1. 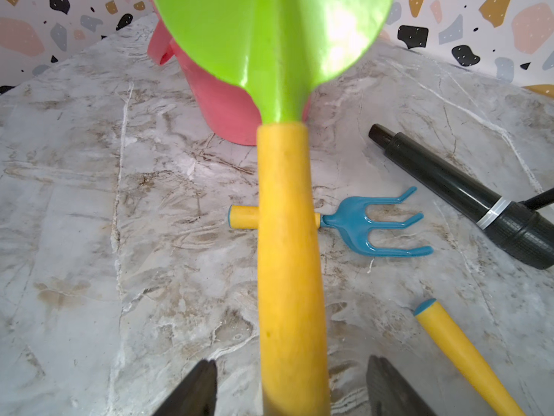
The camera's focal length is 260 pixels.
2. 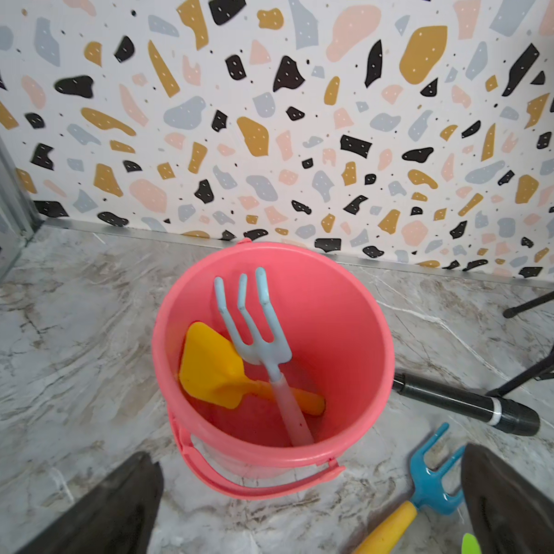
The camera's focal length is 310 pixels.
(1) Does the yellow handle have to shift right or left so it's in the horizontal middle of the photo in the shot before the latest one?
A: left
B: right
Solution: A
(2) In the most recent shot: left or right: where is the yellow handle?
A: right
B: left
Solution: A
